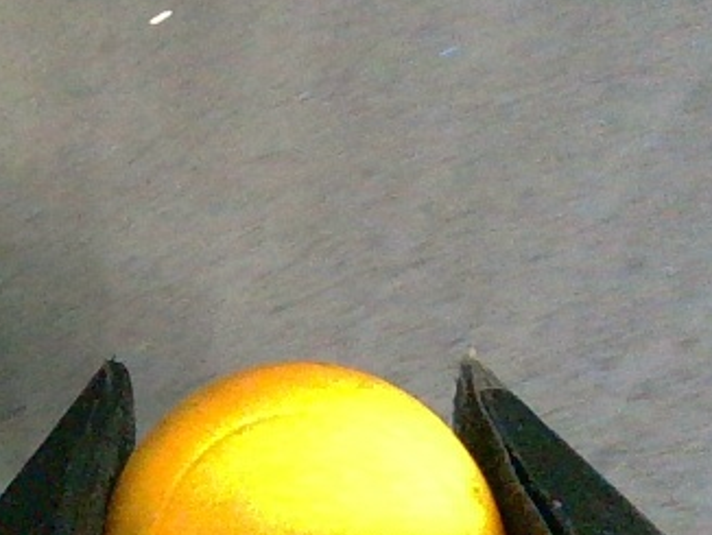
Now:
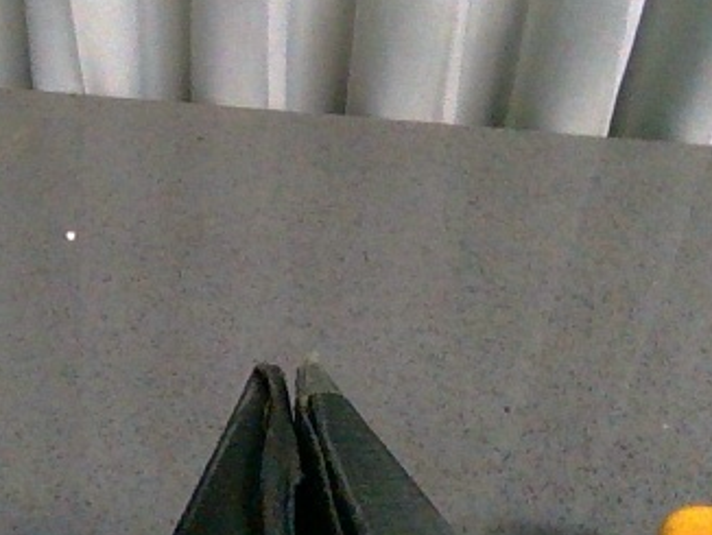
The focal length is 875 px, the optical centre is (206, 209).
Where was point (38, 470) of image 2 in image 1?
hidden
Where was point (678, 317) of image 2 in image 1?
out of view
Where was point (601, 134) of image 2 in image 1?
out of view
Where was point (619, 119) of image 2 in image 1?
out of view
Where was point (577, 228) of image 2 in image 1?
out of view
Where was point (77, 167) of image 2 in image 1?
out of view
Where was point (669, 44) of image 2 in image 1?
out of view
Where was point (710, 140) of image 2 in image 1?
out of view
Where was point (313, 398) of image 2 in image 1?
on the gripper
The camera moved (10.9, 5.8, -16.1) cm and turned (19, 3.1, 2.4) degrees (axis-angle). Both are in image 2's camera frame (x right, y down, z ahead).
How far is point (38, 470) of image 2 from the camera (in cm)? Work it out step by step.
Same point in image 1: hidden, so can't triangulate
Estimated depth ≈ 39.1 cm
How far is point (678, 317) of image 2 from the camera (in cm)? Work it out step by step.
Same point in image 1: out of view, so can't triangulate
Estimated depth ≈ 49.1 cm
